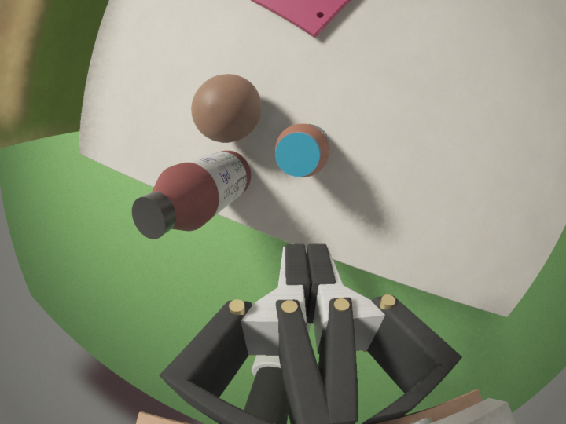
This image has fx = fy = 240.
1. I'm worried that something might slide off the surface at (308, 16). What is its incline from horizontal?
0 degrees
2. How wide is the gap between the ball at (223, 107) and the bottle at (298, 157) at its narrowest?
3 centimeters
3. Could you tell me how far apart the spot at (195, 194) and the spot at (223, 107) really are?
7 centimeters
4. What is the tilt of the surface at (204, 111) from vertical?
78 degrees
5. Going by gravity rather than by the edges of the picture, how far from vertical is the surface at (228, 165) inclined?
0 degrees
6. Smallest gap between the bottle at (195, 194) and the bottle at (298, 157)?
5 centimeters
